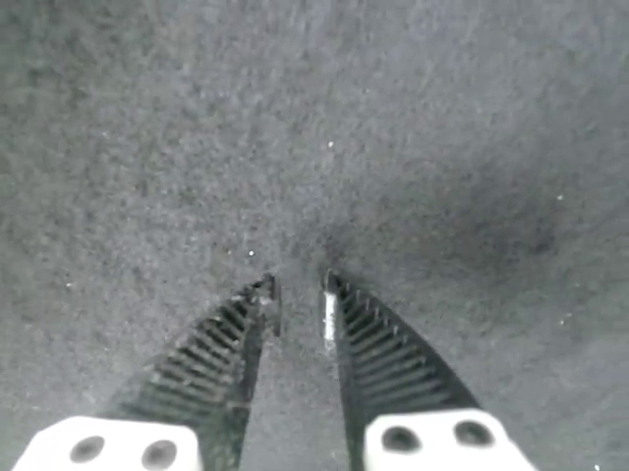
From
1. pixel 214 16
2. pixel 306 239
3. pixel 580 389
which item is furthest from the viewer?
pixel 580 389

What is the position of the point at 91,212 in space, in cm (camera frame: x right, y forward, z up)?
(-6.0, 12.3, 0.5)

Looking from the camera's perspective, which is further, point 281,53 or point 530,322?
point 530,322

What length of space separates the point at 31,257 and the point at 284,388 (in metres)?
0.090

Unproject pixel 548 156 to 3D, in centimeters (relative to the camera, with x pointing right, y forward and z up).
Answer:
(5.8, 10.9, 1.8)

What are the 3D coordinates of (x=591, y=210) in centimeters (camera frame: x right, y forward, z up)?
(7.2, 11.5, 0.5)

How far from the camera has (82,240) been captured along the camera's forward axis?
128mm

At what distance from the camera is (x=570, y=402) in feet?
0.495

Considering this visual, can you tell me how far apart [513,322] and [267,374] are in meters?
0.080

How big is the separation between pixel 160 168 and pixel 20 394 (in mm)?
114

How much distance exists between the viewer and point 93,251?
130 mm

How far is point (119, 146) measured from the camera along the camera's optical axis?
11.3 centimetres

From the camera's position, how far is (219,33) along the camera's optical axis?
3.88 inches

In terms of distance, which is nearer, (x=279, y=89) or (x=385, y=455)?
(x=385, y=455)

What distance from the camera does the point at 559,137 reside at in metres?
0.106

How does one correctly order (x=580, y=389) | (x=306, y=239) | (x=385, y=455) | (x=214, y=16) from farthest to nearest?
(x=580, y=389), (x=306, y=239), (x=214, y=16), (x=385, y=455)

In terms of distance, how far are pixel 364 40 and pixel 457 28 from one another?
0.020 metres

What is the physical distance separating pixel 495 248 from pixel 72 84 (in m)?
0.115

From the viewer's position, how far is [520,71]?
9.9 cm

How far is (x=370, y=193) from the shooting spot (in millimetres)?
116

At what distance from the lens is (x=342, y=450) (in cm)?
17.1

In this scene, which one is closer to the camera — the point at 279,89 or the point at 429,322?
the point at 279,89

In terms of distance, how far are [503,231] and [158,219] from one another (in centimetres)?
9.3
